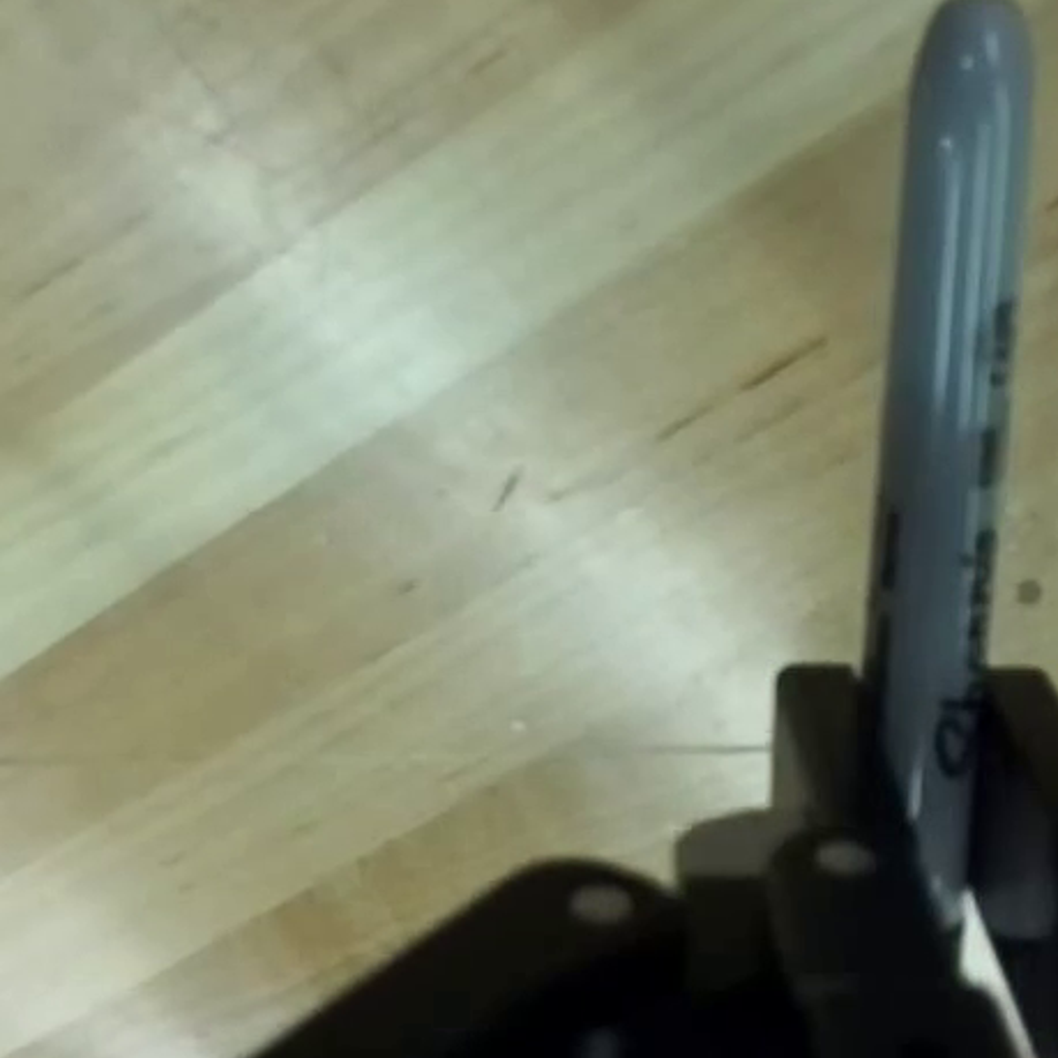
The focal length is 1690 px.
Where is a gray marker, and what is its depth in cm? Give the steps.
Pixel: (960, 238)
Edges: (882, 451), (1004, 461)
Span in pixels = sqrt((1004 - 882)^2 + (461 - 451)^2) = 122 px
Physical span: about 1.1 cm
Depth = focal length * physical span / span in pixels = 1690 * 1.1 / 122 = 15.2 cm
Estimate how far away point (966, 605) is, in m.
0.157
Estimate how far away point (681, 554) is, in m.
0.223
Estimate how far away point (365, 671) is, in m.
0.234
